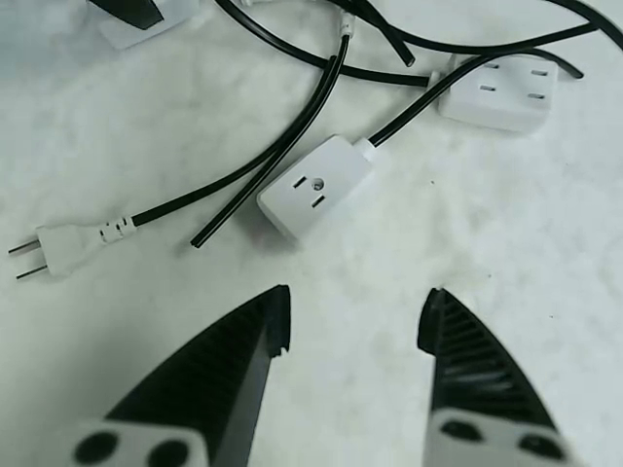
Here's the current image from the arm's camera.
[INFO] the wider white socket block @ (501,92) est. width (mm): 42
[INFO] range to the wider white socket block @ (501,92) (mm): 199
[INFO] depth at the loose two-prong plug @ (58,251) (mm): 195
